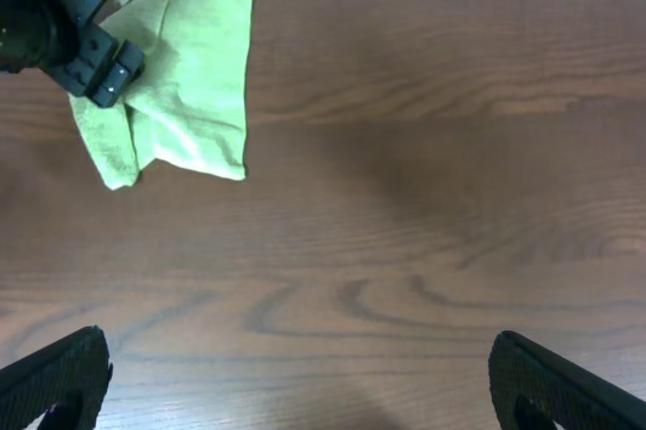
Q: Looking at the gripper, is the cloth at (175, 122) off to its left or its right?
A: left
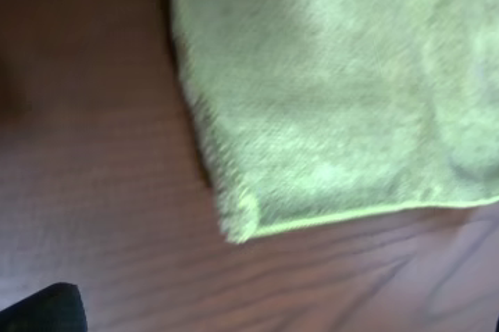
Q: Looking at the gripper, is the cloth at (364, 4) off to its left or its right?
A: right
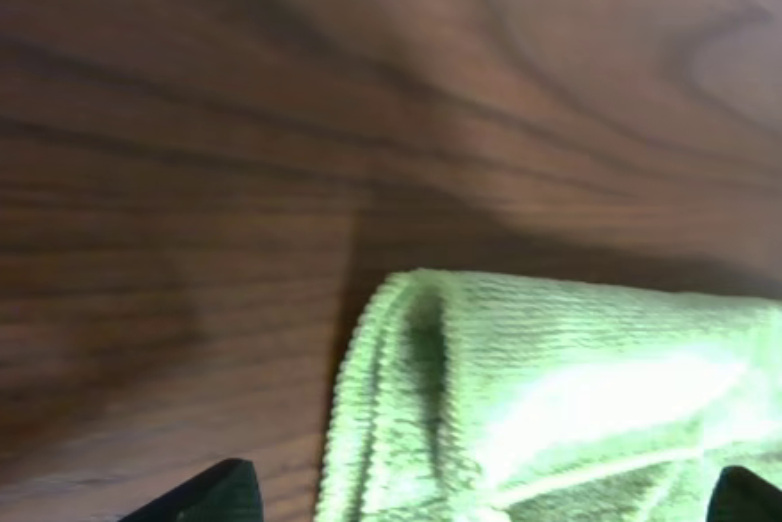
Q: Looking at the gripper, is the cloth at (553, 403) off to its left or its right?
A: right
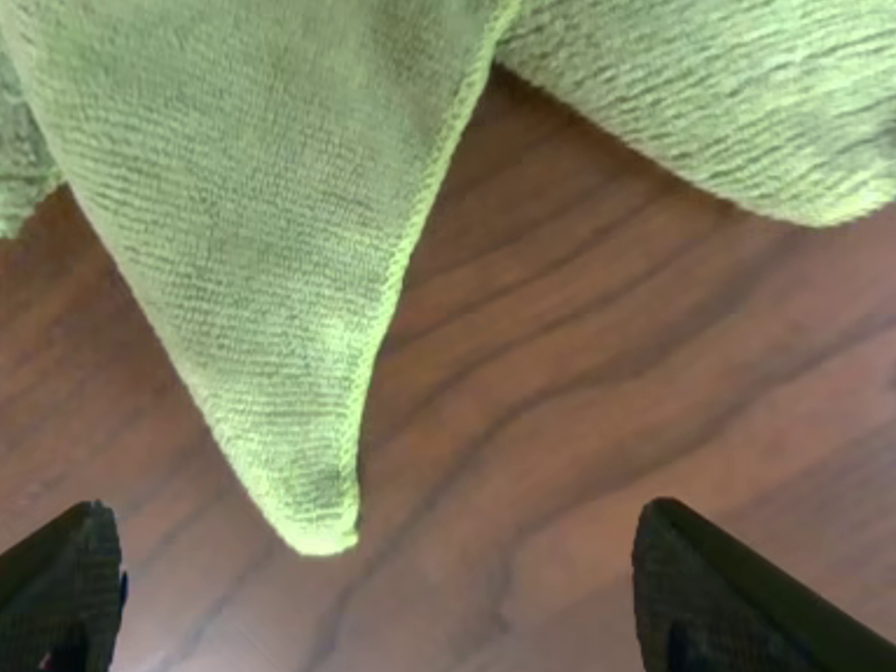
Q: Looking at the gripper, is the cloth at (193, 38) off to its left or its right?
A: left
